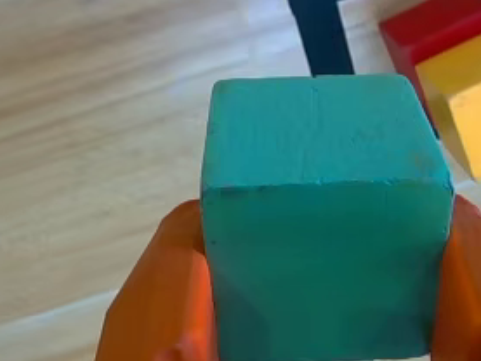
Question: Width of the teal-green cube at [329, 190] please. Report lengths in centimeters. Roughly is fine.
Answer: Best guess: 4cm.

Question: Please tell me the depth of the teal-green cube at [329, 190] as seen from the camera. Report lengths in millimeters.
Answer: It's about 107mm away.

